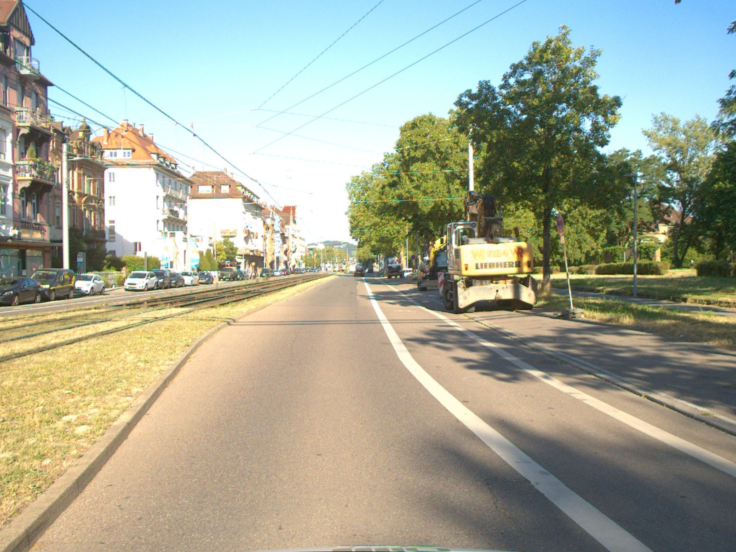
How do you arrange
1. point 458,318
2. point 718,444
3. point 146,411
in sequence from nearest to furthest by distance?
1. point 718,444
2. point 146,411
3. point 458,318

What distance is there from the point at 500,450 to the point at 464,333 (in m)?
12.7

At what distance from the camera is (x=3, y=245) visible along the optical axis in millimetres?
47945

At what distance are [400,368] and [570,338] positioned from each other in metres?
6.27

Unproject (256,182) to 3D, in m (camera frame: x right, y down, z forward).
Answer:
(-7.58, -6.06, 50.22)

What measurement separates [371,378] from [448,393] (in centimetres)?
162

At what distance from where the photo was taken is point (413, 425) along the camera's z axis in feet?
24.8

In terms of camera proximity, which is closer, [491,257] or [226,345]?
[226,345]

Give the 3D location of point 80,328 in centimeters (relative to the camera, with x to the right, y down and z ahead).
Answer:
(-717, 124, 1834)

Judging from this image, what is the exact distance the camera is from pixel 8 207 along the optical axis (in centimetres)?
4917

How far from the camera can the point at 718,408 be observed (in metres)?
8.56

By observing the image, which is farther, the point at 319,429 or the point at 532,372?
the point at 532,372

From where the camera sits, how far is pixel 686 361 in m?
12.3

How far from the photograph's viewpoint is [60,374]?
9.93m

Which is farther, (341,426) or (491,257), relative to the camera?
(491,257)

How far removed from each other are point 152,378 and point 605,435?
570 centimetres

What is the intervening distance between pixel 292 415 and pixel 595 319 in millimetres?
14545

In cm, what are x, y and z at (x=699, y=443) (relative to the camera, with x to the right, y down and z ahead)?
(308, 149, 699)

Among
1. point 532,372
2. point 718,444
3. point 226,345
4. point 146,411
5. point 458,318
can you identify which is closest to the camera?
point 718,444

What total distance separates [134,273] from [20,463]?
74331 mm

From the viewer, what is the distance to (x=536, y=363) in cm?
1316

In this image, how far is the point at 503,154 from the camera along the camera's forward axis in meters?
31.2

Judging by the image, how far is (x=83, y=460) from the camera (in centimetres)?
559
